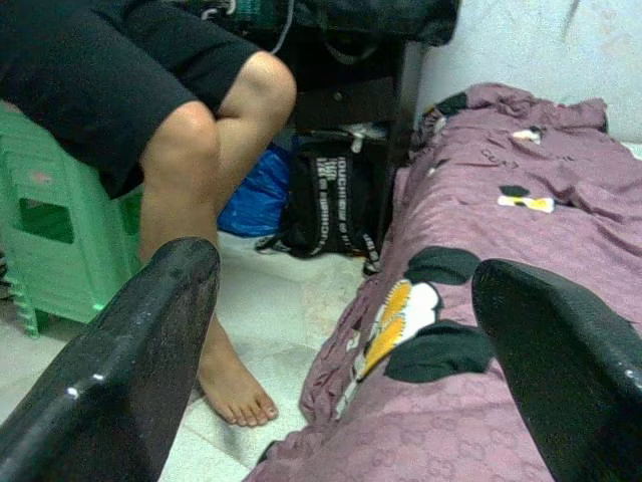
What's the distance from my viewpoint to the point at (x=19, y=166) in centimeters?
I'd estimate 77.9 cm.
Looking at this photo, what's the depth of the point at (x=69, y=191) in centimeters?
I'd say 73.7 cm.
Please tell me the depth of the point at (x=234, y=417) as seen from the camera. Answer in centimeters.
It's roughly 75.9 cm from the lens.
